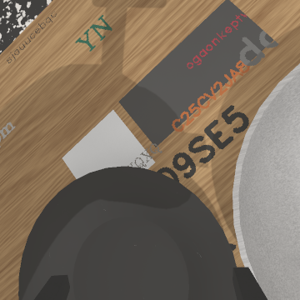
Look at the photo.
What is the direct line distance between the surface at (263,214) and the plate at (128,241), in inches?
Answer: about 3 in
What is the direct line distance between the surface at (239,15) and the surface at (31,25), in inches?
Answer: about 7 in
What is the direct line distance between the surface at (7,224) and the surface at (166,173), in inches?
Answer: about 5 in
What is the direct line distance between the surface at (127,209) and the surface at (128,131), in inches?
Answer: about 2 in
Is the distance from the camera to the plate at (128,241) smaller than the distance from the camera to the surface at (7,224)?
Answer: yep
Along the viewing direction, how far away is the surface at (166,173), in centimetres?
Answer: about 21 cm
